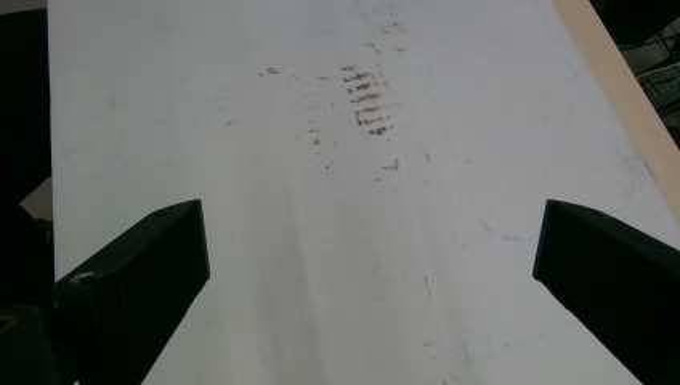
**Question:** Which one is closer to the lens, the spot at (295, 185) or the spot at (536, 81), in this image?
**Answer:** spot at (295, 185)

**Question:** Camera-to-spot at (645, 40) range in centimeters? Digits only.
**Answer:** 138.8

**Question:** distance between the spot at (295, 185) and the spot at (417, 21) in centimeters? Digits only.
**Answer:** 21.6

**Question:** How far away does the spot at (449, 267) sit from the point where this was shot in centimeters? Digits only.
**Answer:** 26.7

